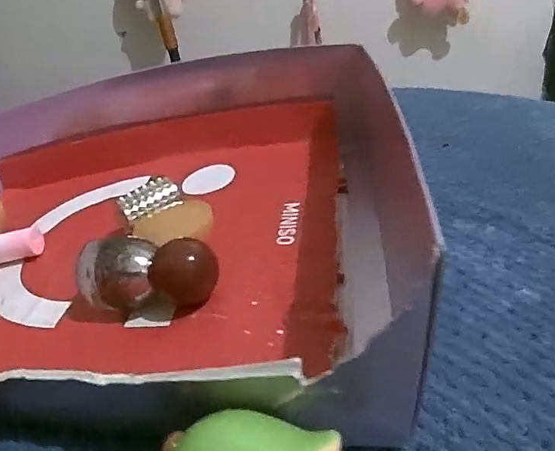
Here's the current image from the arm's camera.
Operator: Work out how far the brown ball at pixel 182,273 is from the spot at 44,186. In m, please. Roughly is fine. Answer in JSON.
Robot: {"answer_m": 0.21}
